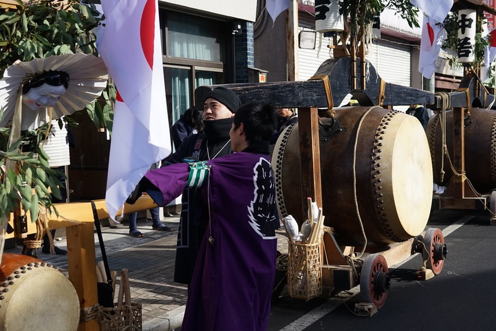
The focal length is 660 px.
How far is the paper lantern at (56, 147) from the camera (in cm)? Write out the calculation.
Opposite edges: (52, 121), (58, 167)
Real size ≈ 23.5 cm
Size in pixels = √((58 − 52)² + (167 − 121)²) = 46 px
Depth = focal length × real size / size in pixels = 660 × 23.5 / 46 = 337.2 cm
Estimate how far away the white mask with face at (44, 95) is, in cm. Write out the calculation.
Opposite edges: (22, 100), (66, 90)
Real size ≈ 19.7 cm
Size in pixels = √((66 − 22)² + (100 − 90)²) = 45 px
Depth = focal length × real size / size in pixels = 660 × 19.7 / 45 = 288.9 cm
